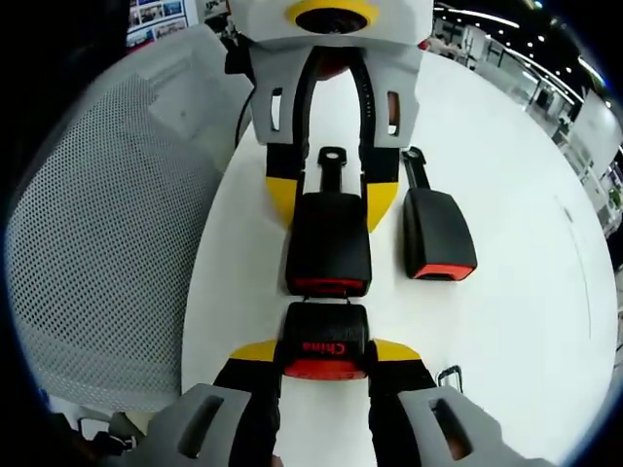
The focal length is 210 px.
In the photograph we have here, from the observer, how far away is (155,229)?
0.474 ft

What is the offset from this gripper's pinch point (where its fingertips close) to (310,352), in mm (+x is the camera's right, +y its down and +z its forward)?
(-8, -2, -27)

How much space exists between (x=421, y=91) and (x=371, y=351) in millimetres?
499

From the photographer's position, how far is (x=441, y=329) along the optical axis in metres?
0.126

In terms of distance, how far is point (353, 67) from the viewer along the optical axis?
0.294 ft

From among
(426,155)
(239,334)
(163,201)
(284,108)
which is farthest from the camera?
(426,155)

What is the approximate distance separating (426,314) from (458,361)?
0.051 meters

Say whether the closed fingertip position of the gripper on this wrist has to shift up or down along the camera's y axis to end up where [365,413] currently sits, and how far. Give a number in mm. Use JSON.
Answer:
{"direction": "down", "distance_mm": 55}

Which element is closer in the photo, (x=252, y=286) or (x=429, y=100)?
(x=252, y=286)

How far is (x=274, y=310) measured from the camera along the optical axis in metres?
0.138

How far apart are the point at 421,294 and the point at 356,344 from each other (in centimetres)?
7.1

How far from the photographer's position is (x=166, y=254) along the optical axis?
15.2 centimetres

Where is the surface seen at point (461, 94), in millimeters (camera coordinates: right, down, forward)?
(410, -417, 366)

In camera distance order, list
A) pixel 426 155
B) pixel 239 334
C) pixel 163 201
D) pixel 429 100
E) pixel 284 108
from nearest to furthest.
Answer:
1. pixel 284 108
2. pixel 239 334
3. pixel 163 201
4. pixel 426 155
5. pixel 429 100

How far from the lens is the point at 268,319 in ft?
0.443

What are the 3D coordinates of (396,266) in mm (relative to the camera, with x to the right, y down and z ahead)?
(61, 19, 151)

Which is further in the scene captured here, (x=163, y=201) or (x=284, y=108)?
(x=163, y=201)

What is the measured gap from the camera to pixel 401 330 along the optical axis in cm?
12.8

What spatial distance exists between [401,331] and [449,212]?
0.324 ft

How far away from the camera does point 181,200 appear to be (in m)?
0.176

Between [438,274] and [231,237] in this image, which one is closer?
[438,274]

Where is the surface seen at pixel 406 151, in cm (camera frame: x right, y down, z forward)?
(10.1, -10.3, 20.6)

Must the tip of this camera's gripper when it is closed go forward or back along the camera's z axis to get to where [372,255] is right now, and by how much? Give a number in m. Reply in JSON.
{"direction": "forward", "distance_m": 0.030}

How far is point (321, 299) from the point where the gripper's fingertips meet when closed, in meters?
0.026

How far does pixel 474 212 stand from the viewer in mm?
174

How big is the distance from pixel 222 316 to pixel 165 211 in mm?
115

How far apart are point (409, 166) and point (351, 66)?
0.434 feet
